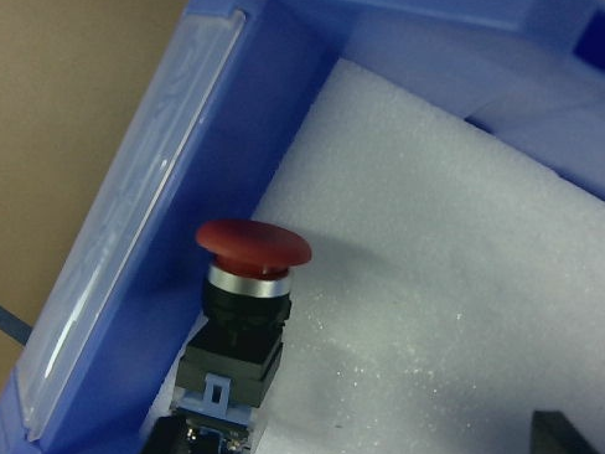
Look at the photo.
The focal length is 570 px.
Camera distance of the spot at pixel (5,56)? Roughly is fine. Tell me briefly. Roughly 26 cm from the viewpoint.
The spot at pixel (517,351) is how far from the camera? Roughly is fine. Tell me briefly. That's 21 cm.
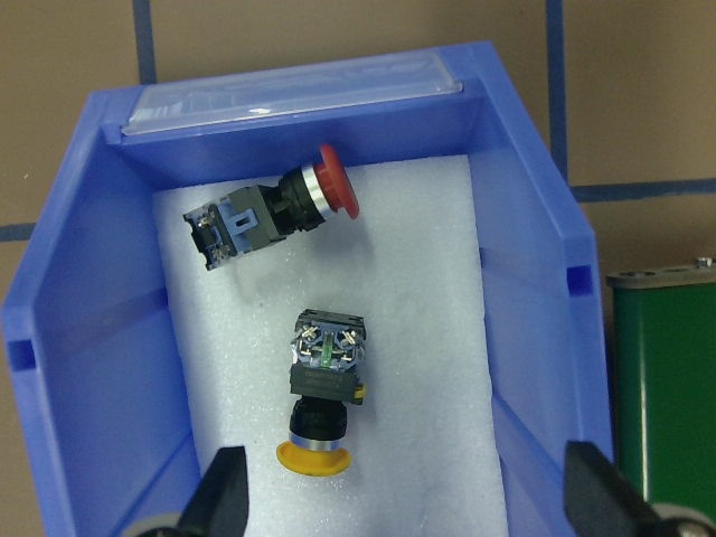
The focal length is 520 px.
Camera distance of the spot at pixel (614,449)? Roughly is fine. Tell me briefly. Roughly 27 cm from the viewpoint.
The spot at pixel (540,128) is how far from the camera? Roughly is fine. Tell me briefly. That's 31 cm.
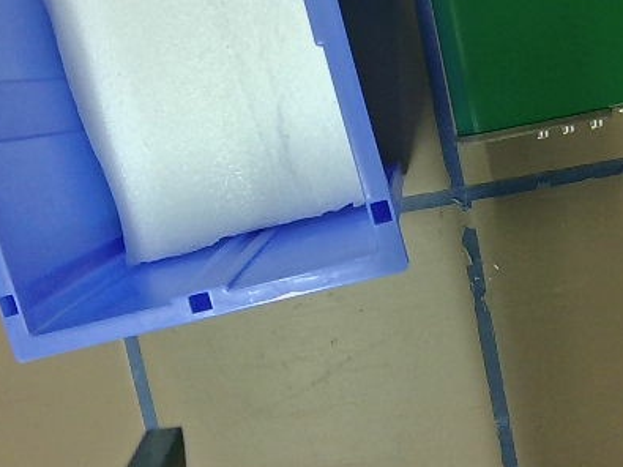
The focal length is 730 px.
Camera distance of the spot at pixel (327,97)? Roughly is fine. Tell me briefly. Roughly 43 cm from the viewpoint.
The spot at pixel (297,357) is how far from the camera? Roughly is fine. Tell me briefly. That's 50 cm.
